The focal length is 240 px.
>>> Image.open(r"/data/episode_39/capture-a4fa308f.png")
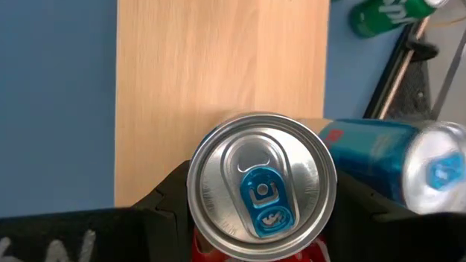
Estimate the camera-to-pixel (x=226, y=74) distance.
Around 0.215 metres.
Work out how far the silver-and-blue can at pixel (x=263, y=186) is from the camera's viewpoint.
I'd say 0.082 metres.
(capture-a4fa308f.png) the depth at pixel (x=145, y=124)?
0.198 metres or so.
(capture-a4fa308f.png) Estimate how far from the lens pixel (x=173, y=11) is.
It's roughly 0.199 metres from the lens.
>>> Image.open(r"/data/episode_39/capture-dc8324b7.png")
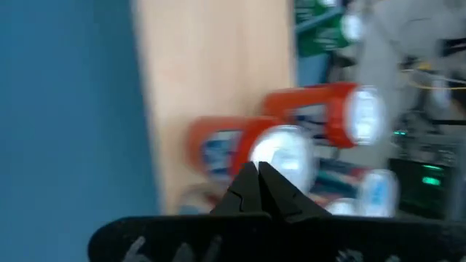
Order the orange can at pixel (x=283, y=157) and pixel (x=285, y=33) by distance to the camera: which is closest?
The closer one is the orange can at pixel (x=283, y=157).
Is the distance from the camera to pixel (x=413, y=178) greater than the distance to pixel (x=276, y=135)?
yes
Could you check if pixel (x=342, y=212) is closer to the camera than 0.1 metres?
no
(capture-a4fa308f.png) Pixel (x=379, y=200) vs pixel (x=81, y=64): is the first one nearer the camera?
yes
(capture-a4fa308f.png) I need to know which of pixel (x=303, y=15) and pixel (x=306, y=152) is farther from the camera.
Looks like pixel (x=303, y=15).
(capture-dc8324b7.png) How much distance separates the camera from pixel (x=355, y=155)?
Around 2.066 metres.
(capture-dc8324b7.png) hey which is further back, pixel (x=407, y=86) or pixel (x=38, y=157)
The farther one is pixel (x=407, y=86).
